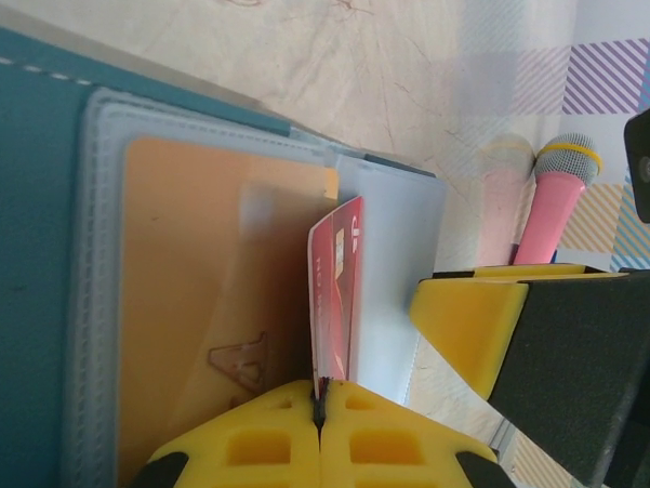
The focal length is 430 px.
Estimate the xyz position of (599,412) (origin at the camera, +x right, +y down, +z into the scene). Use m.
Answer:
(0.071, 0.044, 0.110)

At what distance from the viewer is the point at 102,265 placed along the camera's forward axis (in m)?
0.067

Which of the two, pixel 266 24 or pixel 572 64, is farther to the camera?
pixel 572 64

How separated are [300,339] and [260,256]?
2.7 centimetres

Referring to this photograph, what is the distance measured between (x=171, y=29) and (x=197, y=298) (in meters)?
0.048

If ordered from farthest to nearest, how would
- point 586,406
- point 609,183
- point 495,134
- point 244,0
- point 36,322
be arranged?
point 609,183
point 495,134
point 586,406
point 244,0
point 36,322

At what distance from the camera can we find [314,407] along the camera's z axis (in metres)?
0.076

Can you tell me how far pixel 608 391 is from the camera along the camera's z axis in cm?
10.9

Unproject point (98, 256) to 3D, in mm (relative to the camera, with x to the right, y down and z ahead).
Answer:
(-36, 2, 67)

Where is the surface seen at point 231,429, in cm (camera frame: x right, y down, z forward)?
(-1.5, 3.0, 6.9)

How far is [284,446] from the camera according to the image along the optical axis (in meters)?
0.067

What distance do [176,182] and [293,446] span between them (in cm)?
4.8

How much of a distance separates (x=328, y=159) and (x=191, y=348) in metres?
0.058

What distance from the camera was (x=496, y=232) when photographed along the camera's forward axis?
30.5cm

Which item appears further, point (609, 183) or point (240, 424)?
point (609, 183)

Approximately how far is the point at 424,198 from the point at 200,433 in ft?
0.399

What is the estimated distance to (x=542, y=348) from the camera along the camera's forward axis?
115mm

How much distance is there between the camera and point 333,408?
76mm

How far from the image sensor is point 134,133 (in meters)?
0.068

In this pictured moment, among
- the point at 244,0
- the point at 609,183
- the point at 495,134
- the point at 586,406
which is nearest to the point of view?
the point at 244,0

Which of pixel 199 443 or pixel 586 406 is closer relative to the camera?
pixel 199 443

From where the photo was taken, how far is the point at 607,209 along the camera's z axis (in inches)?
21.56

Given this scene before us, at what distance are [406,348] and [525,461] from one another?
0.585 meters
